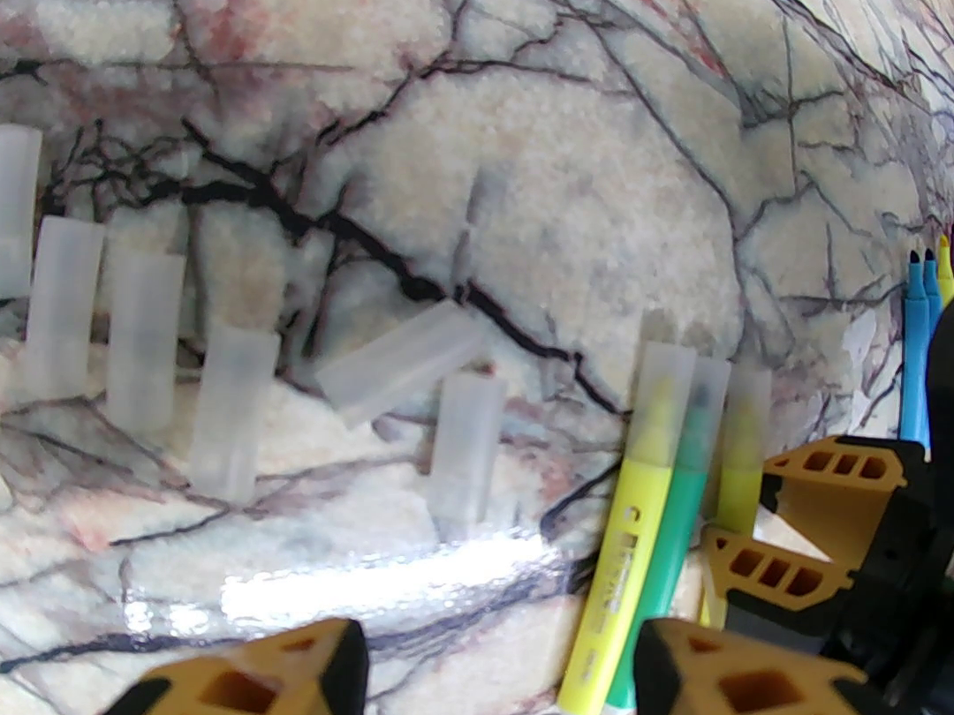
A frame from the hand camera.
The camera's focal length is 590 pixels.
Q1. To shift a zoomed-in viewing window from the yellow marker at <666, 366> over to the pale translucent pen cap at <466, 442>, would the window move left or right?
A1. left

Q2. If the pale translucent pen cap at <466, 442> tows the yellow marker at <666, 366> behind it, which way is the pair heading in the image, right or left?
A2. left

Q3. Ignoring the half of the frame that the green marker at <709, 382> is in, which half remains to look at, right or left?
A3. left

